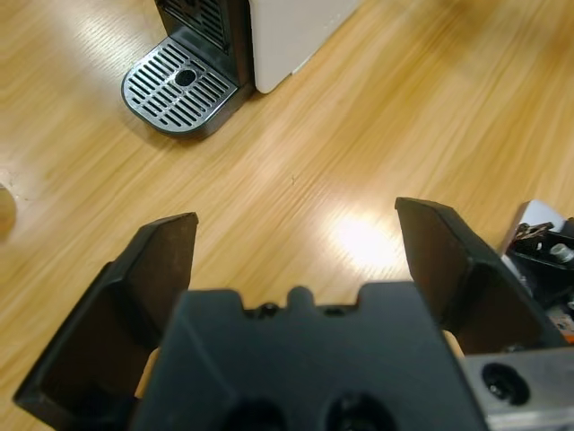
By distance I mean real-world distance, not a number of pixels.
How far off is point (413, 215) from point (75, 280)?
252mm

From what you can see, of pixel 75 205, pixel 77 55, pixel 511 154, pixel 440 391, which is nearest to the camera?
pixel 440 391

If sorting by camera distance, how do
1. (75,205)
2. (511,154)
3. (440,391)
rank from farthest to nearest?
(511,154) > (75,205) > (440,391)

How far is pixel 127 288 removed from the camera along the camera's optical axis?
0.244 ft

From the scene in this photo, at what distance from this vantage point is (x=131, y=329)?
8.0 cm

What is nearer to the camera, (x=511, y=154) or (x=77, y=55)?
(x=77, y=55)

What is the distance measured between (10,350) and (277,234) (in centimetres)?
22.8

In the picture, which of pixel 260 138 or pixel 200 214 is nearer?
pixel 200 214

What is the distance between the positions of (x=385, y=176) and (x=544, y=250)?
0.15 meters

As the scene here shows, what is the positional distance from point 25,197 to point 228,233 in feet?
0.57

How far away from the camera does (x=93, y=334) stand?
0.216 feet

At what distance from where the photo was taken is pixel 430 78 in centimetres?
29.5

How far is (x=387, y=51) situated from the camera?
0.30 meters

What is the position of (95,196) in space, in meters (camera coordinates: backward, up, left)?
(-0.228, 0.031, 0.170)

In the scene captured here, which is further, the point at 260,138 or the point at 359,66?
the point at 359,66

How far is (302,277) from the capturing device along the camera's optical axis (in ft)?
0.76

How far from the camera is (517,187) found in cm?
27.7

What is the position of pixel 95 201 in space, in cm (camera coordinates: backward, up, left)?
(-22.8, 2.7, 16.9)

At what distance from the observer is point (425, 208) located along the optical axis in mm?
100

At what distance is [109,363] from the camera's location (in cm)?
7.0

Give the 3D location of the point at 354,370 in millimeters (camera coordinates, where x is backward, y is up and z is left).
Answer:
(-43, -22, -10)

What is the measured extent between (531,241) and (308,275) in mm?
201

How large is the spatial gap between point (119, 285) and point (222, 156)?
19.6 cm
